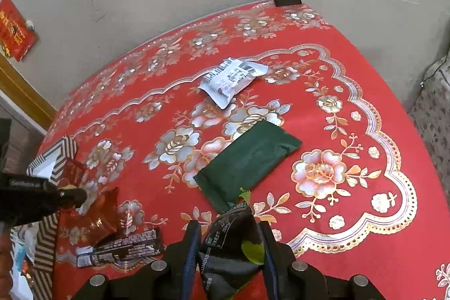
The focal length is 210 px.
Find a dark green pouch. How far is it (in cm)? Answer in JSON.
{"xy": [263, 146], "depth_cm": 18.3}
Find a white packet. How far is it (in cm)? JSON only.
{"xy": [233, 75], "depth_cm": 22.8}
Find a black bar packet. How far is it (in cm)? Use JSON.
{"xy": [231, 255], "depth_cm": 9.4}
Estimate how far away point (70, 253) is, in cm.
21.6
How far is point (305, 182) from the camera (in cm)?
16.5
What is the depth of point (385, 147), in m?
0.151
